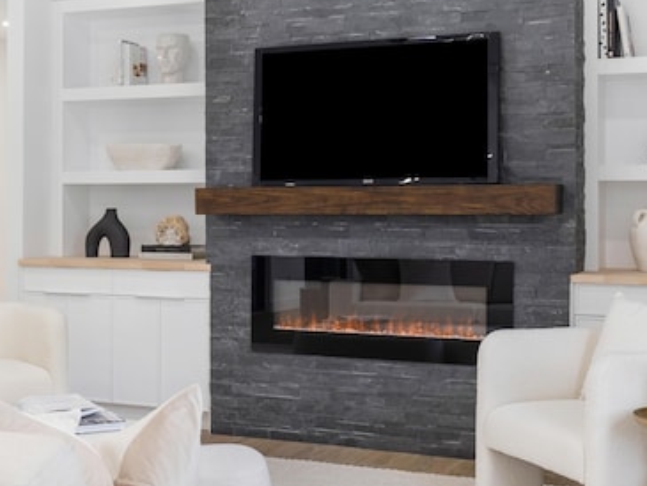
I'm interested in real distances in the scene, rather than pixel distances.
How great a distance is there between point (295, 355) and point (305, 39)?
5.05 ft

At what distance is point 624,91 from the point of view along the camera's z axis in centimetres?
533

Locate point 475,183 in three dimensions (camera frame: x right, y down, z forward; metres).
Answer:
(0.68, -0.27, 5.05)

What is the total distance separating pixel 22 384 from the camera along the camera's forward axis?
4735 mm

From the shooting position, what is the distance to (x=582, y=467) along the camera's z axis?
366cm

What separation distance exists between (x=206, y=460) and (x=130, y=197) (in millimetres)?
3820

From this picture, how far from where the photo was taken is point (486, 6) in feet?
16.7

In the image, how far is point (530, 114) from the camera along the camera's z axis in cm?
503

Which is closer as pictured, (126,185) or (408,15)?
(408,15)

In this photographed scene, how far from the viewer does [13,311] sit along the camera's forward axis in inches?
203

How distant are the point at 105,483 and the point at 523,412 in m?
2.38

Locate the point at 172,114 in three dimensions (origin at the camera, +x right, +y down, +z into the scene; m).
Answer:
(-0.86, -0.73, 6.35)

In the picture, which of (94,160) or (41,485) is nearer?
(41,485)

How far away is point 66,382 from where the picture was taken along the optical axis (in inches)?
196

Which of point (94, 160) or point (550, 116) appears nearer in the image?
point (550, 116)

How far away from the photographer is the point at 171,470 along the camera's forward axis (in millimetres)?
2004

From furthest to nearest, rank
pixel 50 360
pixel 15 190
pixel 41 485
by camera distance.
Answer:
pixel 15 190 → pixel 50 360 → pixel 41 485

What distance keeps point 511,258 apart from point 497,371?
1.02 metres

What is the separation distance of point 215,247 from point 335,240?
64cm

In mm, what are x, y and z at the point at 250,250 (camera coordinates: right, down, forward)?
(-362, 40, 5578)

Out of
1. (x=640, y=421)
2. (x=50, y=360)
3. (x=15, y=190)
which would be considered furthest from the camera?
(x=15, y=190)

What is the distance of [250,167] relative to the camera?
5.53 metres

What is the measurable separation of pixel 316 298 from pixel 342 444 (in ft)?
2.33
